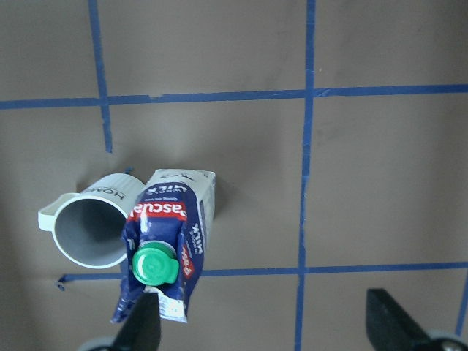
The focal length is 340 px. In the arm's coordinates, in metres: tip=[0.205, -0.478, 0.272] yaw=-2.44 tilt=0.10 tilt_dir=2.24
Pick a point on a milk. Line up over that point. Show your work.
Milk: at (164, 242)
Going straight down, the gripper lands at: (245, 174)
Offset right in the picture ~ -0.066 m
Offset up in the picture ~ -0.013 m
Picture right, in the arm's axes = (cos(yaw), sin(yaw)) = (cos(-2.44), sin(-2.44)) = (-0.764, -0.645)
Picture up, in the arm's axes = (-sin(yaw), cos(yaw)) = (0.645, -0.764)
Move = offset right * picture right + offset up * picture up = -0.066 * (-0.764, -0.645) + (-0.013) * (0.645, -0.764) = (0.042, 0.053) m
Target = tip + move = (0.205, -0.478) + (0.042, 0.053) = (0.247, -0.425) m
Length of the move = sqrt(0.042**2 + 0.053**2) = 0.068 m
Lined up already (within 0.02 m)? 0.068 >= 0.02, so no
